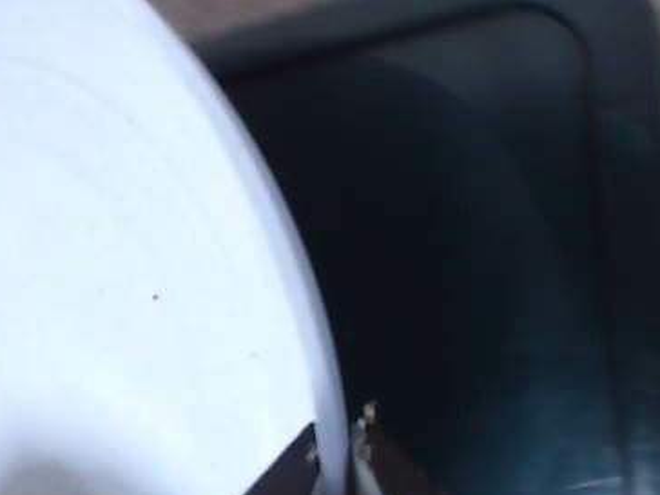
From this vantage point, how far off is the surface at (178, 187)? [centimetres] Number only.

14.6

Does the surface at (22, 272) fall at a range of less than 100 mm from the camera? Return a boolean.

False

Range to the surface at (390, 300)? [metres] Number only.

0.175

